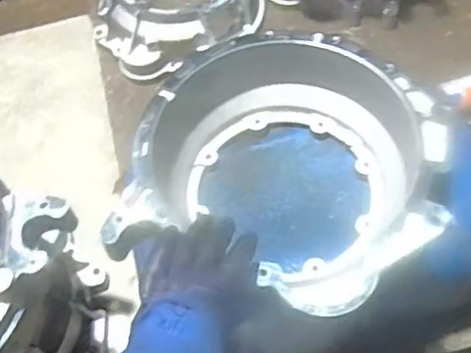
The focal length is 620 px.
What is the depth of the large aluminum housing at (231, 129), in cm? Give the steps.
Edges: (104, 222), (449, 219)
Real span ≈ 38.9 cm
Span in pixels = √((449 − 104)² + (222 − 219)²) = 345 px
Distance from the camera = focal length × real span ÷ span in pixels = 620 × 38.9 ÷ 345 = 69.9 cm
